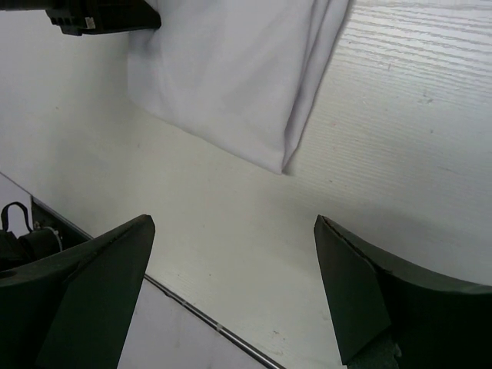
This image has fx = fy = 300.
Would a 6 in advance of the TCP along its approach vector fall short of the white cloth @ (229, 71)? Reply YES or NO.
YES
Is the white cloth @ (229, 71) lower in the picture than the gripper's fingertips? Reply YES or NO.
NO
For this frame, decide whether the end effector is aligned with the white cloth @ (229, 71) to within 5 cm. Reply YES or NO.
YES
